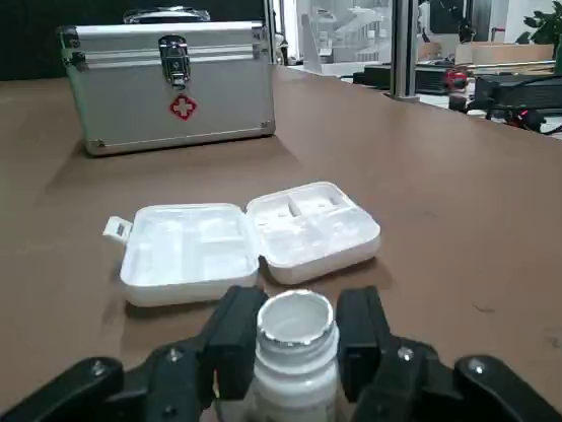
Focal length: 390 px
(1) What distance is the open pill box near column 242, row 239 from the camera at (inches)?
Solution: It's 10.4 inches away.
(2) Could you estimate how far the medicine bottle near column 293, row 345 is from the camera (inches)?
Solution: 4.5 inches from the camera.
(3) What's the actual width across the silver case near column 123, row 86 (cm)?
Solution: 24.5 centimetres or so.
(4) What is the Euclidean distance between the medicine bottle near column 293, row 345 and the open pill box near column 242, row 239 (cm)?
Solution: Around 15.7 centimetres.
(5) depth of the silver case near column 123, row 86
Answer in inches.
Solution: Looks like 18.9 inches.
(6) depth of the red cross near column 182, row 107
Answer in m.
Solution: Roughly 0.513 metres.
